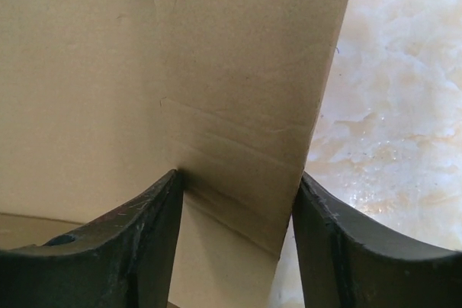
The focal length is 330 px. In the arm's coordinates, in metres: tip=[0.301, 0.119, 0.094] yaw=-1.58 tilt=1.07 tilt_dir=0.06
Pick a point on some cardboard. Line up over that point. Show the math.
Cardboard: pixel (110, 75)
Spot straight below the gripper: (237, 176)
Offset right in the image ≈ -0.064 m
Offset up in the image ≈ 0.048 m
Image right, in the arm's axes = (cos(yaw), sin(yaw)) = (cos(-1.58), sin(-1.58)) = (-0.009, -1.000)
Image up, in the arm's axes = (-sin(yaw), cos(yaw)) = (1.000, -0.009)
Move = offset right × image right + offset up × image up = -0.064 × (-0.009, -1.000) + 0.048 × (1.000, -0.009) = (0.049, 0.064) m
New position = tip + move = (0.301, 0.119) + (0.049, 0.064) = (0.350, 0.183) m
Distance to move = √(0.049² + 0.064²) = 0.081 m
Lined up before moving (within 0.02 m)? 0.081 ≥ 0.02, so no
